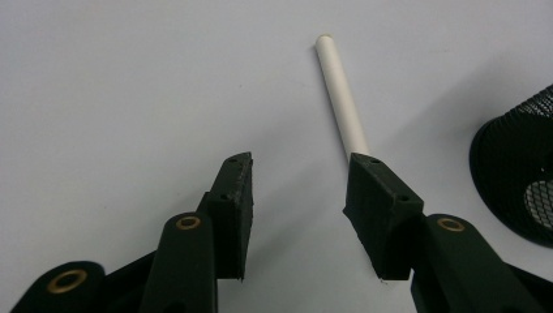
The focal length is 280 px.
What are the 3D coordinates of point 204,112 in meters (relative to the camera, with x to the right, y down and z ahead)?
(-0.044, -0.026, 0.171)

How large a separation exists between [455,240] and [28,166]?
7.71 inches

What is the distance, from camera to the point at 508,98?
0.628 feet

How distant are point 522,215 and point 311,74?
0.143 m

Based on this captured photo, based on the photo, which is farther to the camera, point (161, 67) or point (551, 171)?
point (161, 67)

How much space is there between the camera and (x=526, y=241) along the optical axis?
0.154 meters

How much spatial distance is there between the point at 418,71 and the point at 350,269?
140mm

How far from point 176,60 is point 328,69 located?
0.321ft

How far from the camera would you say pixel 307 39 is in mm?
198

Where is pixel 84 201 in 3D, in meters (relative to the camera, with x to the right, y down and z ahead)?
(-0.101, 0.023, 0.147)

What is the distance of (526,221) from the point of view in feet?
0.493

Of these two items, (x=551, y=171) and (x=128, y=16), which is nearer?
(x=551, y=171)

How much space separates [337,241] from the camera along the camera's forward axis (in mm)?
148

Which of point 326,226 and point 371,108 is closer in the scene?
point 326,226

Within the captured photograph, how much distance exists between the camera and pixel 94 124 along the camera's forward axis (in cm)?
16.3

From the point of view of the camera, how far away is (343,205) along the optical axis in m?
0.155

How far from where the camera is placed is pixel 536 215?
147 millimetres

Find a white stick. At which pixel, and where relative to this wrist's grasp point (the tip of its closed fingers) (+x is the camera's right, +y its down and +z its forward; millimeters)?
[341,98], offset (29, -42, 55)
